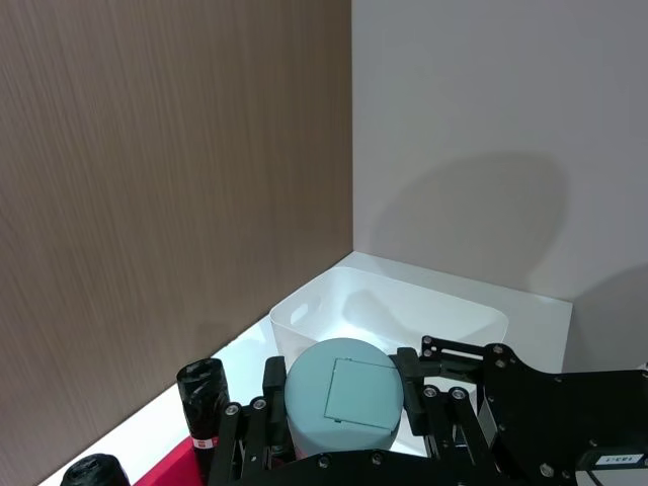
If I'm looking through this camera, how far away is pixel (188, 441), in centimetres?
Close to 43 cm.

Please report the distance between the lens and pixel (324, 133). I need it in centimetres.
I'd say 81 cm.

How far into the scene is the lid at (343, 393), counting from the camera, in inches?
6 in from the camera.

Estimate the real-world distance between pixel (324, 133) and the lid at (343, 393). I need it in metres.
They're about 0.70 m apart.

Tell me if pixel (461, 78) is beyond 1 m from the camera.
No.

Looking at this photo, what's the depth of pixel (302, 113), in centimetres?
Maybe 74 cm.

